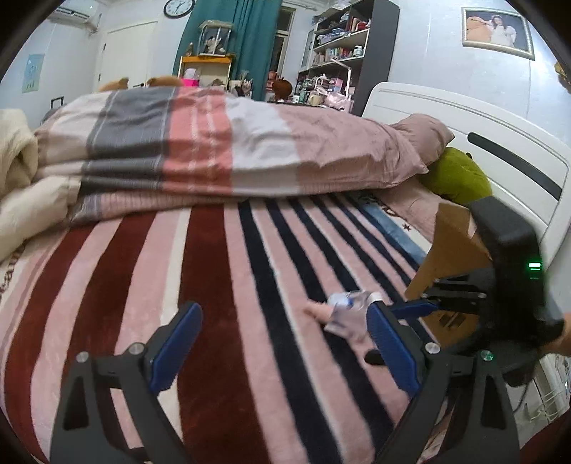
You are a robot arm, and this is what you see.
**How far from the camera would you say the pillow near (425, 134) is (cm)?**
approx. 57.1 cm

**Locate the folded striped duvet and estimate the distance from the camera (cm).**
(221, 143), 45.6 cm

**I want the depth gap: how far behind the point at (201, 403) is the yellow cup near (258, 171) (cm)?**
I don't see any yellow cup in this image.

